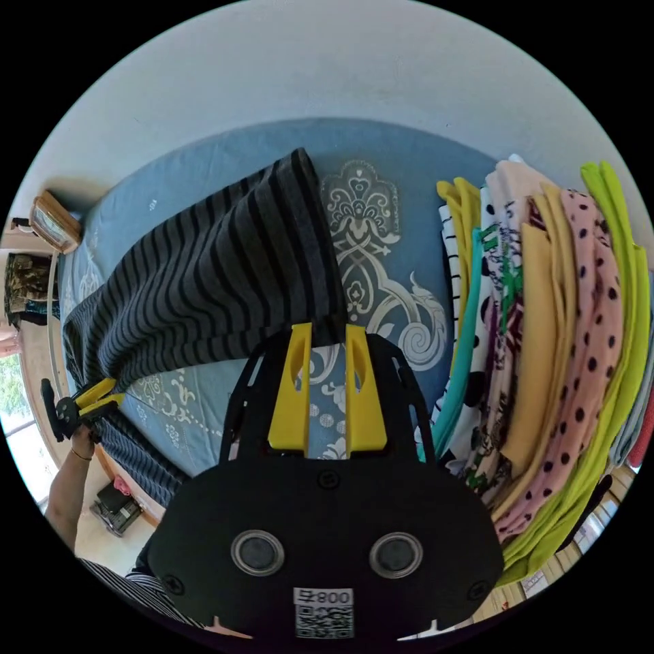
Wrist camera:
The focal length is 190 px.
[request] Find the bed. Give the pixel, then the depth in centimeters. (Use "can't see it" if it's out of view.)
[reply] x=381, y=225, 17.7 cm
